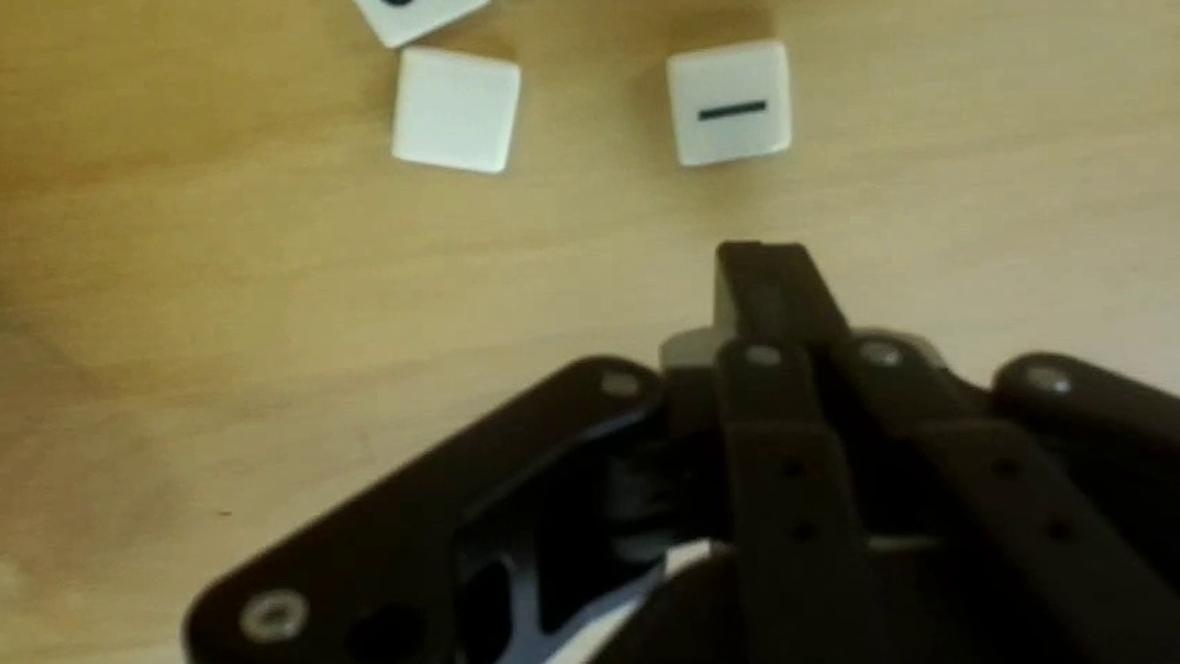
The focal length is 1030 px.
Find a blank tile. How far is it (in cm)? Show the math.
Location: (457, 88)
Opposite edges: (398, 102), (514, 118)
Apparent size = sqrt((514 - 398)**2 + (118 - 102)**2) = 117 px
True size ~ 1.8 cm
Depth = focal length * true size / apparent size = 1030 * 1.8 / 117 = 15.8 cm
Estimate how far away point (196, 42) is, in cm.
15.9
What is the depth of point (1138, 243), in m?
0.193
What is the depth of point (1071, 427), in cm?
11.3
